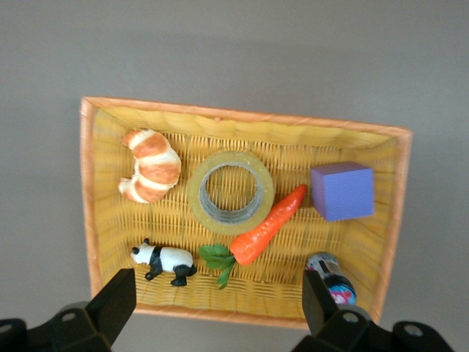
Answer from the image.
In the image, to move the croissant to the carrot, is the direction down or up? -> down
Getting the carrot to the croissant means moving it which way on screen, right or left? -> left
